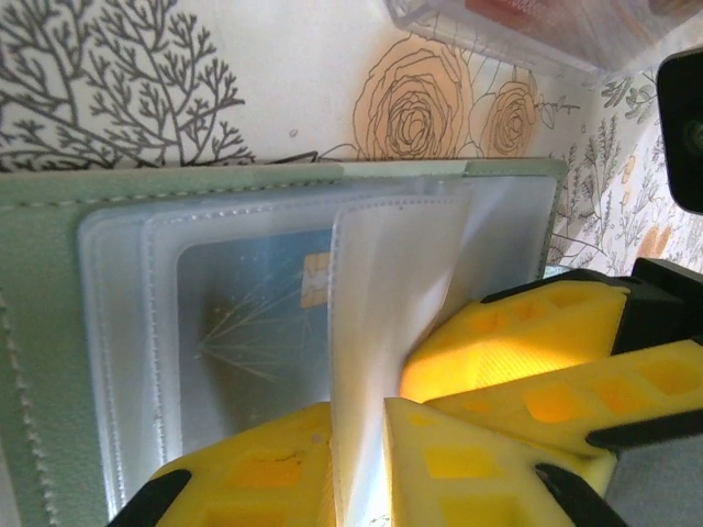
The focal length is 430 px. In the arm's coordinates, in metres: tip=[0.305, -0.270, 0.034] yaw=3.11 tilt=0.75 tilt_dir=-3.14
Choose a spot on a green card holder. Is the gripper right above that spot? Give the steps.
Green card holder: at (44, 362)
Spot straight below the gripper: (329, 394)
Error right in the image ≈ -0.048 m
Error up in the image ≈ 0.031 m
Image right, in the arm's axes = (cos(yaw), sin(yaw)) = (cos(3.11), sin(3.11)) = (-1.000, 0.032)
Image up, in the arm's axes = (-sin(yaw), cos(yaw)) = (-0.032, -1.000)
Move = error right * image right + error up * image up = -0.048 * (-1.000, 0.032) + 0.031 * (-0.032, -1.000) = (0.047, -0.033) m
Goal = tip + move = (0.305, -0.270) + (0.047, -0.033) = (0.352, -0.303) m
Length of the move = sqrt(0.047^2 + (-0.033)^2) = 0.057 m
Lined up (within 0.02 m)? 0.057 >= 0.02, so no
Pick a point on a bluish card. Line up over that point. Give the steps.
Bluish card: at (258, 317)
Spot straight below the gripper: (329, 394)
Error right in the image ≈ -0.013 m
Error up in the image ≈ 0.026 m
Image right, in the arm's axes = (cos(yaw), sin(yaw)) = (cos(3.11), sin(3.11)) = (-1.000, 0.032)
Image up, in the arm's axes = (-sin(yaw), cos(yaw)) = (-0.032, -1.000)
Move = error right * image right + error up * image up = -0.013 * (-1.000, 0.032) + 0.026 * (-0.032, -1.000) = (0.012, -0.026) m
Goal = tip + move = (0.305, -0.270) + (0.012, -0.026) = (0.317, -0.296) m
Length of the move = sqrt(0.012^2 + (-0.026)^2) = 0.029 m
Lined up before moving (within 0.02 m)? 0.029 >= 0.02, so no
